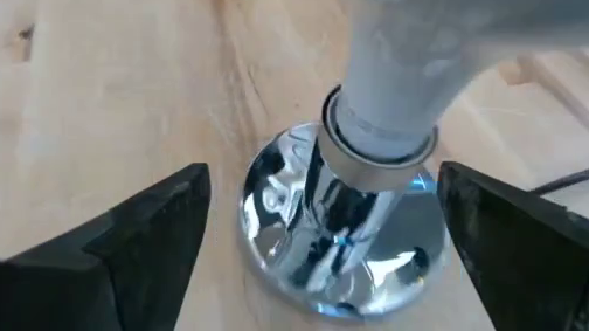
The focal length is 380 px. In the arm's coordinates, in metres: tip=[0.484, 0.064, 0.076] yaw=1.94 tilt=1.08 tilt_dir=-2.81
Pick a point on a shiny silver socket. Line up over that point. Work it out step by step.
Shiny silver socket: at (345, 243)
Where the gripper would land: (309, 264)
Offset right in the image: about 0.014 m
Offset up in the image: about 0.006 m
Image right, in the arm's axes = (cos(yaw), sin(yaw)) = (cos(1.94), sin(1.94)) = (-0.361, 0.933)
Image up, in the arm's axes = (-sin(yaw), cos(yaw)) = (-0.933, -0.361)
Move = offset right * image right + offset up * image up = 0.014 * (-0.361, 0.933) + 0.006 * (-0.933, -0.361) = (-0.011, 0.011) m
Target = tip + move = (0.484, 0.064) + (-0.011, 0.011) = (0.473, 0.075) m
Length of the move = sqrt((-0.011)^2 + 0.011^2) = 0.016 m
Lined up before the move (within 0.02 m)? 0.016 < 0.02, so yes
